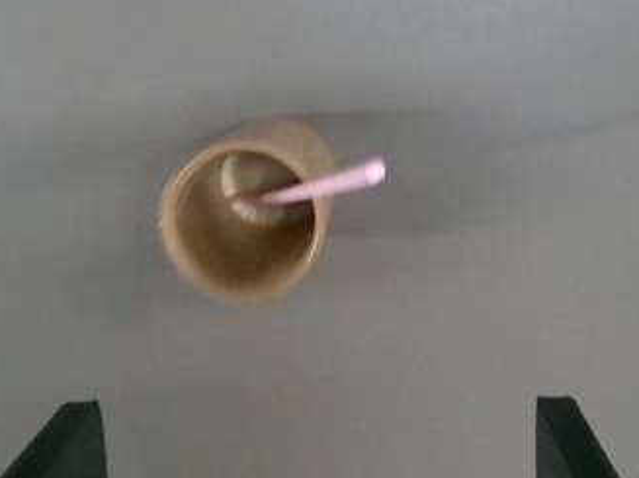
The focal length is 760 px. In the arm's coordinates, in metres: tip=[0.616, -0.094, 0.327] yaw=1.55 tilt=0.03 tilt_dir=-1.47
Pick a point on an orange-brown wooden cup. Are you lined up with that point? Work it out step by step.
Orange-brown wooden cup: pixel (243, 223)
Spot straight below the gripper: (366, 169)
Error right in the image ≈ -0.078 m
Error up in the image ≈ -0.031 m
Image right, in the arm's axes = (cos(yaw), sin(yaw)) = (cos(1.55), sin(1.55)) = (0.021, 1.000)
Image up, in the arm's axes = (-sin(yaw), cos(yaw)) = (-1.000, 0.021)
Move = error right × image right + error up × image up = -0.078 × (0.021, 1.000) + (-0.031) × (-1.000, 0.021) = (0.029, -0.079) m
New position = tip + move = (0.616, -0.094) + (0.029, -0.079) = (0.645, -0.173) m
Distance to move = √(0.029² + (-0.079)²) = 0.084 m
Lined up (within 0.02 m)? 0.084 ≥ 0.02, so no
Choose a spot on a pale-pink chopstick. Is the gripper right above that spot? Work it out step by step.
Pale-pink chopstick: pixel (327, 182)
Spot straight below the gripper: (366, 169)
Error right in the image ≈ -0.016 m
Error up in the image ≈ 0.012 m
Image right, in the arm's axes = (cos(yaw), sin(yaw)) = (cos(1.55), sin(1.55)) = (0.021, 1.000)
Image up, in the arm's axes = (-sin(yaw), cos(yaw)) = (-1.000, 0.021)
Move = error right × image right + error up × image up = -0.016 × (0.021, 1.000) + 0.012 × (-1.000, 0.021) = (-0.012, -0.016) m
New position = tip + move = (0.616, -0.094) + (-0.012, -0.016) = (0.604, -0.110) m
Distance to move = √((-0.012)² + (-0.016)²) = 0.02000 m
Lined up (within 0.02 m)? 0.02000 ≥ 0.02, so no
